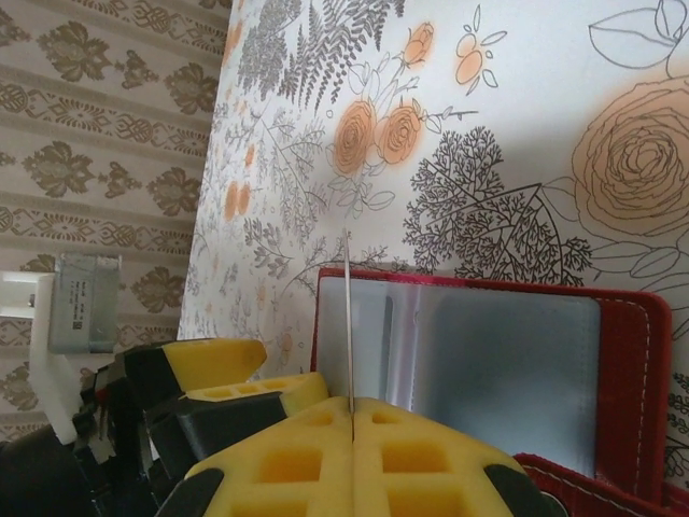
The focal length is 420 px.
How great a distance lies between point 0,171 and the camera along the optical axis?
483 millimetres

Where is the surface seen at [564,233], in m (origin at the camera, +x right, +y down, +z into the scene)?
(0.061, -0.007, 0.118)

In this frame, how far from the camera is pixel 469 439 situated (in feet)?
0.233

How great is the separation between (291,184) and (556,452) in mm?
224

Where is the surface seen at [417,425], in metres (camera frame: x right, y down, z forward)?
(0.013, 0.030, 0.076)

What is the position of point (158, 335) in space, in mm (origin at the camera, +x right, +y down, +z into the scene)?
(-275, 113, 610)

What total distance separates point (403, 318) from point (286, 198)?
0.508 ft

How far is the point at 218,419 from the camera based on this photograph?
0.488 feet

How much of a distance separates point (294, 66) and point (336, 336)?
0.211 meters

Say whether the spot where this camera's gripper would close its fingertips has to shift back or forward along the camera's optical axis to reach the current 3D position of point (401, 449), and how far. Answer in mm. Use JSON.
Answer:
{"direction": "back", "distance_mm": 22}

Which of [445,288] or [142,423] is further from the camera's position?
[142,423]

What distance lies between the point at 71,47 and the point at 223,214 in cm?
29.7

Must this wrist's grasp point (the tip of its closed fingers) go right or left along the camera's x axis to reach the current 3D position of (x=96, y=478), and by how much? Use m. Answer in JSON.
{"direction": "left", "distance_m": 0.095}

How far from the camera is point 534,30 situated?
13.4cm

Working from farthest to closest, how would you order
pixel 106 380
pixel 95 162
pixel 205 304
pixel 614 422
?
1. pixel 95 162
2. pixel 205 304
3. pixel 106 380
4. pixel 614 422

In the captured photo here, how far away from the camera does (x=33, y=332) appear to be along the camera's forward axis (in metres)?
0.164

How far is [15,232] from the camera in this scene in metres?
0.500

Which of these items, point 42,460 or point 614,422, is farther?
point 42,460

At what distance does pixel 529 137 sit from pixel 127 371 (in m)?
0.228

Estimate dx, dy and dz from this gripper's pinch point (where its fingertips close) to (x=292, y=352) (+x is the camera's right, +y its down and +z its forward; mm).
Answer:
(-35, 22, 163)

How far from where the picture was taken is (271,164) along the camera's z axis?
0.324m

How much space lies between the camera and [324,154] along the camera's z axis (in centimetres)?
25.0

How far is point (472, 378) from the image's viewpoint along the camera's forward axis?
135 mm

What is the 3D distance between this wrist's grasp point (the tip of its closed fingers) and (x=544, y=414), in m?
0.057

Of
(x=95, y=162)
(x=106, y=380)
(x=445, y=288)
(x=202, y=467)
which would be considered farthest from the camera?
(x=95, y=162)

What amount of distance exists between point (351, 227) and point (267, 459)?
154mm

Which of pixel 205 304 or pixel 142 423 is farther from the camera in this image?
pixel 205 304
